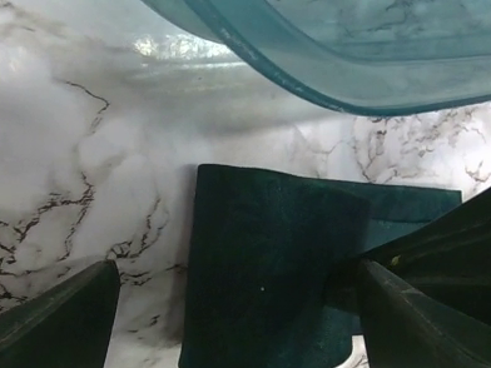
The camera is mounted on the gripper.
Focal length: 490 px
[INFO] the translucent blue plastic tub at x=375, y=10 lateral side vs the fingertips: right
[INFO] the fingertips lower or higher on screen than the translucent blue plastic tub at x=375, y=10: lower
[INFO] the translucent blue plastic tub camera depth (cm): 22.3
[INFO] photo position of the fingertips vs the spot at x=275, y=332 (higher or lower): higher
